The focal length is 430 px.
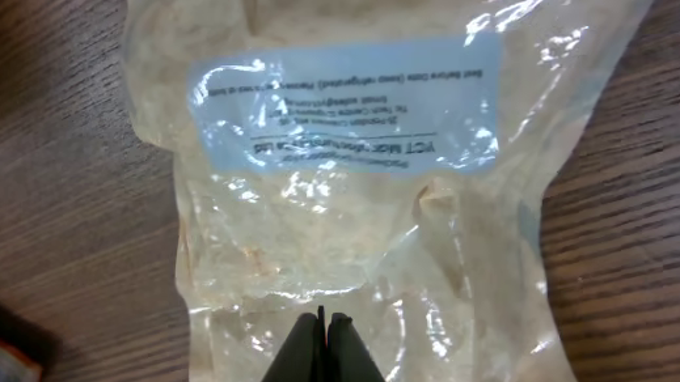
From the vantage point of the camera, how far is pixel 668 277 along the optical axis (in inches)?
5.76

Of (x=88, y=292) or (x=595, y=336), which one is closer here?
(x=595, y=336)

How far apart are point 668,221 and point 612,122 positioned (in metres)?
0.039

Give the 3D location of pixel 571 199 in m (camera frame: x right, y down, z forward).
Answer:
(0.075, 0.003, 0.140)

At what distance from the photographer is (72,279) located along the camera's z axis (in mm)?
187

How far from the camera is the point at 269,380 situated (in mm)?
65

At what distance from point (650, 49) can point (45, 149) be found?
0.687 ft

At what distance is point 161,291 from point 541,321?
0.491ft

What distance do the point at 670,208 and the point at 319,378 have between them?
12.7 cm

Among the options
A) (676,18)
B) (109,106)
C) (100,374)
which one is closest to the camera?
(676,18)

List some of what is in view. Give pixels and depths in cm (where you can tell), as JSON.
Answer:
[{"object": "counter", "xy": [668, 243], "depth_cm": 14.2}, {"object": "pouch", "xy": [354, 204]}]

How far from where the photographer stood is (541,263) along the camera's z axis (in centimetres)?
14.8

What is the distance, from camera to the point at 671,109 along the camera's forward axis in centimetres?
12.6

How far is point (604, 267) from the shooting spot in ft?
0.485

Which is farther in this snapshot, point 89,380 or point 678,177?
point 89,380

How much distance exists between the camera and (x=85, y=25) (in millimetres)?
140

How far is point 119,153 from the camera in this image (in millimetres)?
158

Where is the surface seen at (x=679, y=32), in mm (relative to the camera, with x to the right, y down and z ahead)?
(93, -44, 118)
